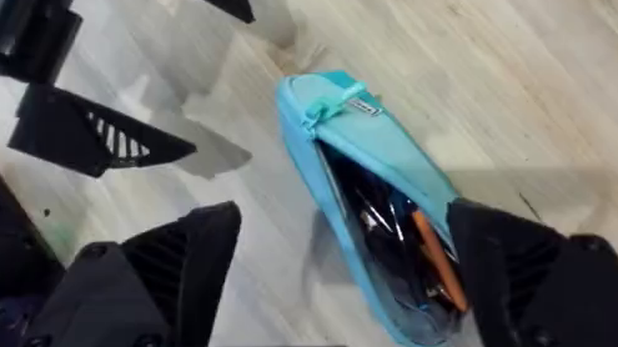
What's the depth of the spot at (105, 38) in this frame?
457 mm
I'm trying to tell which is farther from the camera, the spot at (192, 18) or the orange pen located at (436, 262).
the spot at (192, 18)
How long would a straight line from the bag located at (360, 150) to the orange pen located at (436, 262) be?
109 mm
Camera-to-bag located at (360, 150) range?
297 mm
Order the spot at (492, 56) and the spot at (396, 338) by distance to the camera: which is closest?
the spot at (396, 338)
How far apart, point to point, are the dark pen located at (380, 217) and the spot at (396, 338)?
91 mm
